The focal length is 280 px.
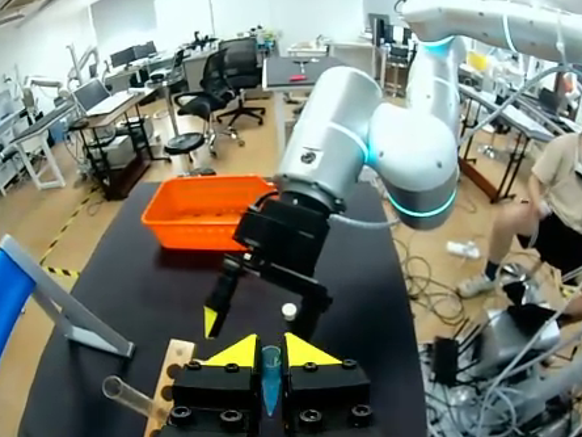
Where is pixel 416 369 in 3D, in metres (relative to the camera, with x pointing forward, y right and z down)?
(0.358, 0.201, 0.231)

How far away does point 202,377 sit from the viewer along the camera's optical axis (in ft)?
0.275

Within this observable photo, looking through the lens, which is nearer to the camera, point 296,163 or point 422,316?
point 296,163

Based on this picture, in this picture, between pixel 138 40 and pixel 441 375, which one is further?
pixel 138 40

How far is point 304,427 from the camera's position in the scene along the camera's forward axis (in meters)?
0.069

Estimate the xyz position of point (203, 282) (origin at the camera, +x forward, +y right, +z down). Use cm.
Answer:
(49.3, -16.2, 12.0)

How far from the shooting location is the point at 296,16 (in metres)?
3.832

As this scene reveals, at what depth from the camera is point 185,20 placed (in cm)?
384.4

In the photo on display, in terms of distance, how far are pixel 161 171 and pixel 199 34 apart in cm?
306.4

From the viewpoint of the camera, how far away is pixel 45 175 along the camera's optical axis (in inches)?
98.76

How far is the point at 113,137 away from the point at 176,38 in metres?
3.127

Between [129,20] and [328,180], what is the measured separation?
5.986 metres

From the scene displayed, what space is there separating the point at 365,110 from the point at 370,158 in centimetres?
6.0

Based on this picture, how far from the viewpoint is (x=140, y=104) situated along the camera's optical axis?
13.215ft

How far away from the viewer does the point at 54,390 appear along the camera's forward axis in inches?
11.32

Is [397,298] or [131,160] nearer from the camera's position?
[397,298]

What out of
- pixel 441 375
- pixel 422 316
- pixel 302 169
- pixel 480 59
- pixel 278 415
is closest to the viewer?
pixel 302 169

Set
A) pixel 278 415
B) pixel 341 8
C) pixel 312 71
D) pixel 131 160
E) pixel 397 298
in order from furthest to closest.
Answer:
1. pixel 341 8
2. pixel 131 160
3. pixel 312 71
4. pixel 397 298
5. pixel 278 415

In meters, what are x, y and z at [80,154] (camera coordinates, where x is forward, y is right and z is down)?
(2.746, -2.654, -0.871)

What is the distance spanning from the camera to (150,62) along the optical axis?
3.897 meters

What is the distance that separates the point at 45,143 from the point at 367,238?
122.83 inches

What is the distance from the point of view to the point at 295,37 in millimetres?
4093

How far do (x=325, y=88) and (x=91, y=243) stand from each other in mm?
1992
